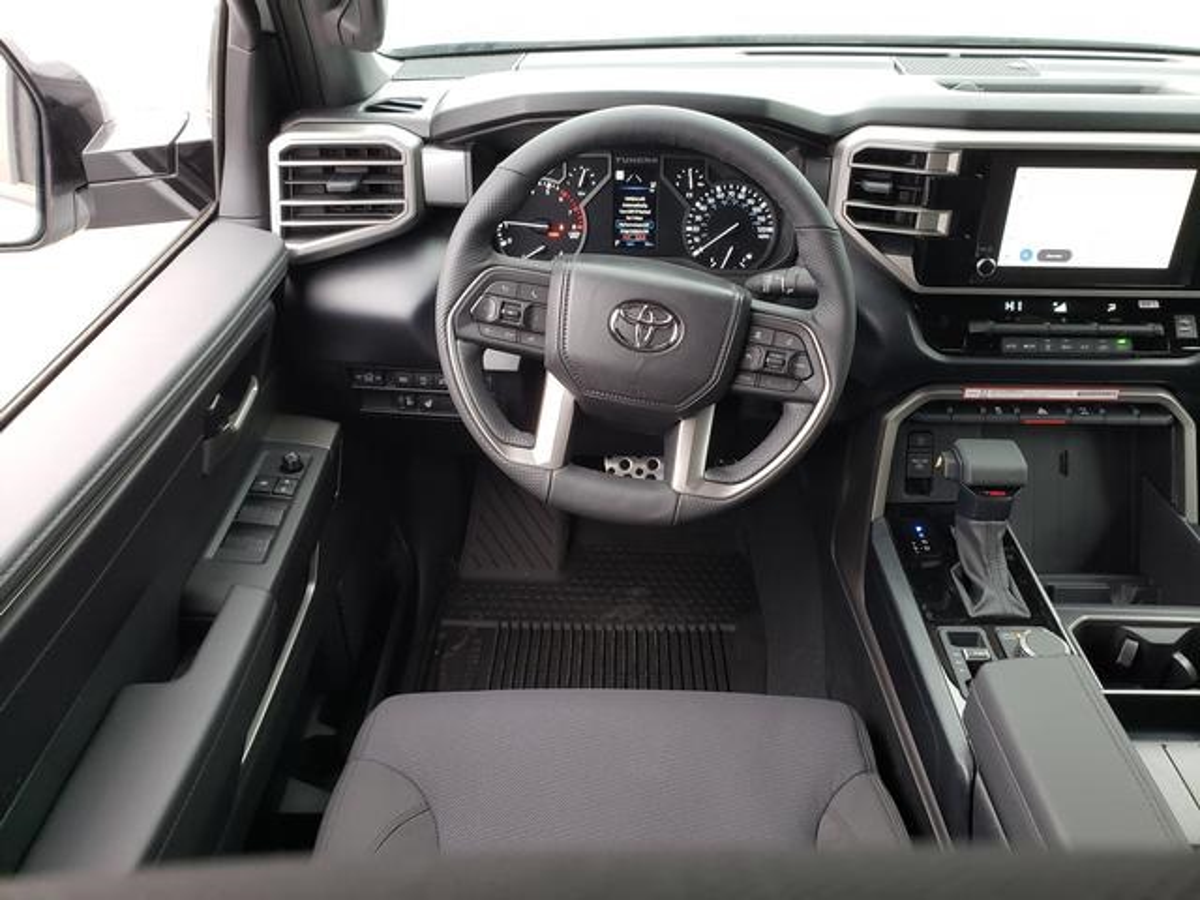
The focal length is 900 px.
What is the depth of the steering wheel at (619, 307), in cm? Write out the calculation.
Endpoints: (434, 313), (857, 313)
Actual span ≈ 40.1 cm
Span in the image = 857 - 434 = 423 px
Distance from the camera = focal length × actual span / span in the image = 900 × 40.1 / 423 = 85.3 cm
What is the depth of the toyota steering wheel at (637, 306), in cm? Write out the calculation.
Endpoints: (435, 314), (857, 314)
Actual span ≈ 40.0 cm
Span in the image = 857 - 435 = 422 px
Distance from the camera = focal length × actual span / span in the image = 900 × 40.0 / 422 = 85.3 cm
